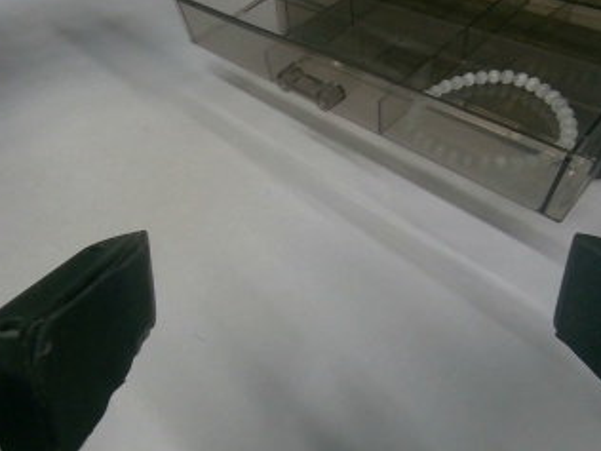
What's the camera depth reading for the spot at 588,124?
Roughly 17.8cm.
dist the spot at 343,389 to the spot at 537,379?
Straight line: 6.8cm.
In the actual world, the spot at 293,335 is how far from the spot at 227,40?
Best guess: 15.9cm.
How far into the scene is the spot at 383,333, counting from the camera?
Somewhere near 15.8cm.
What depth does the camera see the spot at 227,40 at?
The spot at 227,40 sits about 22.3cm away.
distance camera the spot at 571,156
The camera is 12.3cm from the spot at 571,156.
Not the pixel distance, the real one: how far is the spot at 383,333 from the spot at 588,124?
Best guess: 13.0cm.
